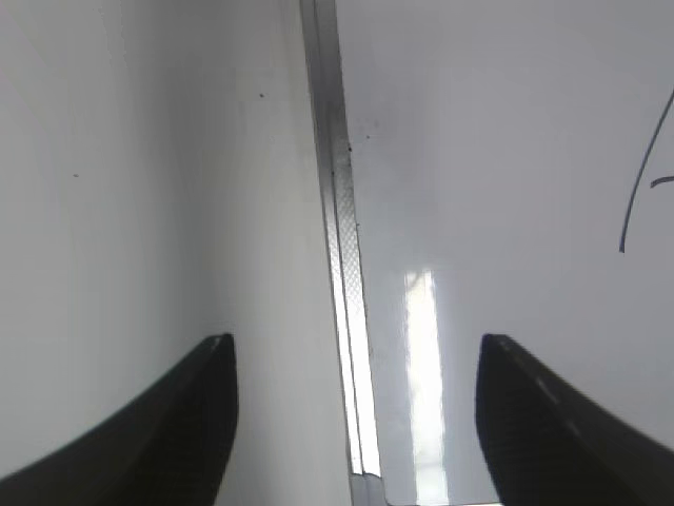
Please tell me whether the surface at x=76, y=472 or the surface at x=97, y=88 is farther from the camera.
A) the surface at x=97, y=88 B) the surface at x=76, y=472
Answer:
A)
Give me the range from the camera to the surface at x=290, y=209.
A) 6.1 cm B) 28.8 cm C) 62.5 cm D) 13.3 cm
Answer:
B)
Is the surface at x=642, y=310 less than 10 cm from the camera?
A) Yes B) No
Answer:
B)
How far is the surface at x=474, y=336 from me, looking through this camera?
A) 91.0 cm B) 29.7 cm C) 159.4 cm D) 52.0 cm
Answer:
B)
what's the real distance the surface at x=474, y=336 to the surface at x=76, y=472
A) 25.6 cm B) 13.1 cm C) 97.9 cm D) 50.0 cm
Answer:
A)
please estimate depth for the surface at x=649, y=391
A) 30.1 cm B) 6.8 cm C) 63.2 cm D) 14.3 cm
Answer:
A)
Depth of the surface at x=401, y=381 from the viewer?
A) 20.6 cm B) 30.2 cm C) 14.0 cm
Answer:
B)
